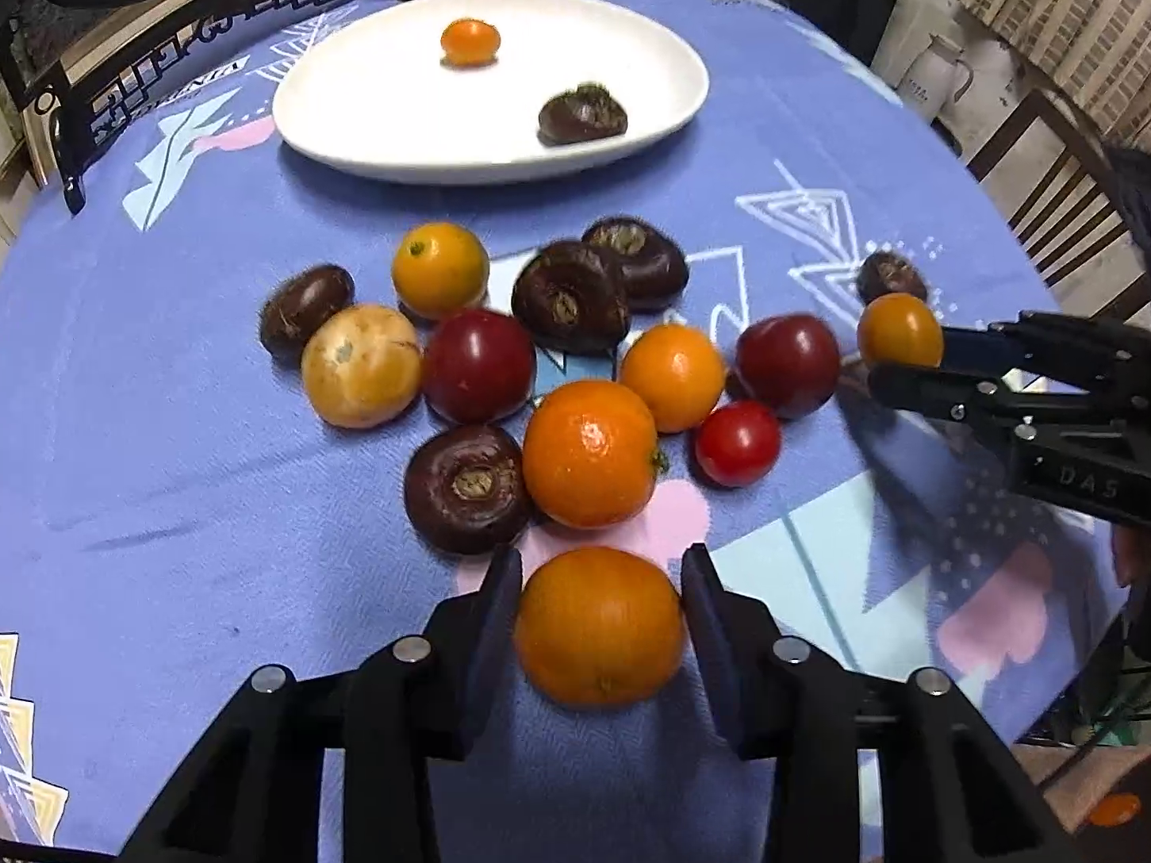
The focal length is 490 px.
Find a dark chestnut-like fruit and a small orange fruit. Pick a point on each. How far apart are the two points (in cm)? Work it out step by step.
Dark chestnut-like fruit: at (467, 501), depth ≈ 13.6 cm
Small orange fruit: at (599, 634), depth ≈ 10.9 cm
Gap in the image plane ≈ 4.7 cm
Depth gap = 13.6 - 10.9 = 2.7 cm
Straight-line distance = sqrt(gap in the image plane^2 + depth gap^2) = sqrt(4.7^2 + 2.7^2) = 5.4 cm
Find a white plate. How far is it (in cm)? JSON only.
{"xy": [370, 103], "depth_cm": 21.7}
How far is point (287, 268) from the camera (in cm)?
17.8
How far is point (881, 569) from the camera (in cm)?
16.2
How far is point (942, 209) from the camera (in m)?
0.264
